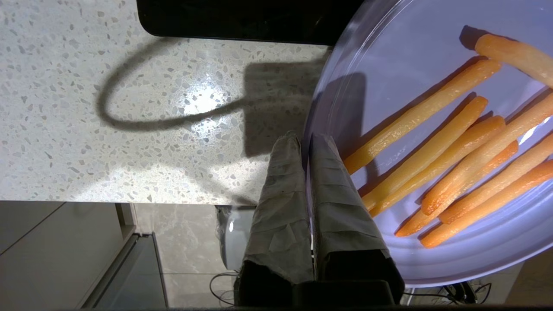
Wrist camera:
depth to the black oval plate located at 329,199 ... not in view
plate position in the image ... 388,56
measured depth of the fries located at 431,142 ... 15.0 cm
